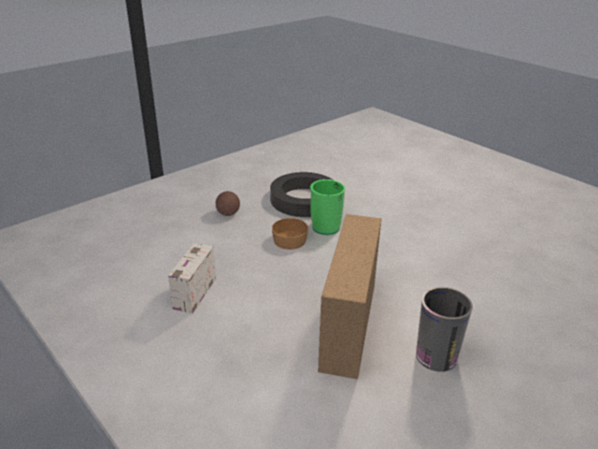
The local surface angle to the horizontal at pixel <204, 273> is 90 degrees.
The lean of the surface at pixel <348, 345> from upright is 0 degrees.
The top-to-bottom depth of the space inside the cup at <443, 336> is 7.7 centimetres.
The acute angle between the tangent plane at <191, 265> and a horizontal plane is 1 degree.
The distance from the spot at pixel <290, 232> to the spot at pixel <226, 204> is 10.9 centimetres.
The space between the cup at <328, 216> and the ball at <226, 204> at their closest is 11.6 centimetres.
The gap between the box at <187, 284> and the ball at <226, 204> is 14.5 centimetres.
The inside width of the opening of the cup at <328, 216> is 4.6 centimetres.
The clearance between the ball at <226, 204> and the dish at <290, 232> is 7.8 centimetres.
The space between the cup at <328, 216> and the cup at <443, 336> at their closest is 24.3 centimetres.
